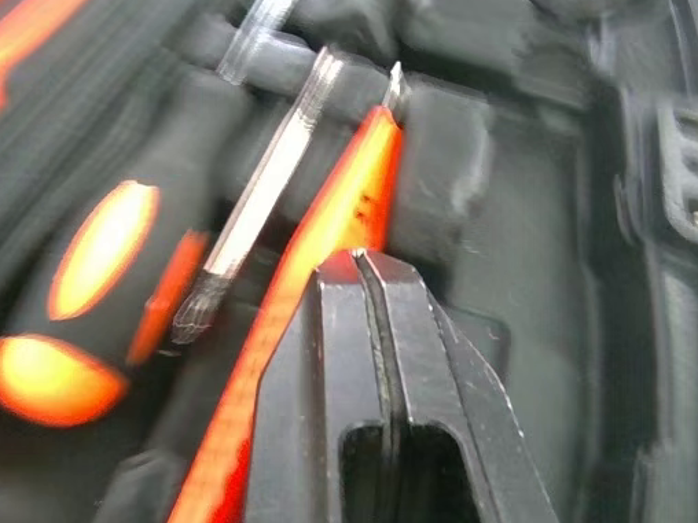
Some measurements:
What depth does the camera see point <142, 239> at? 4.0 inches
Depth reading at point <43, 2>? 5.2 inches
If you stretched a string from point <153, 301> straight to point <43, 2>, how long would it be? 3.7 inches
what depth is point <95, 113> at 4.5 inches
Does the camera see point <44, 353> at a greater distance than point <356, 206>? nope
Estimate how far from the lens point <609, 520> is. 3.9 inches
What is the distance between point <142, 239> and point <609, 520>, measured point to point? 3.9 inches
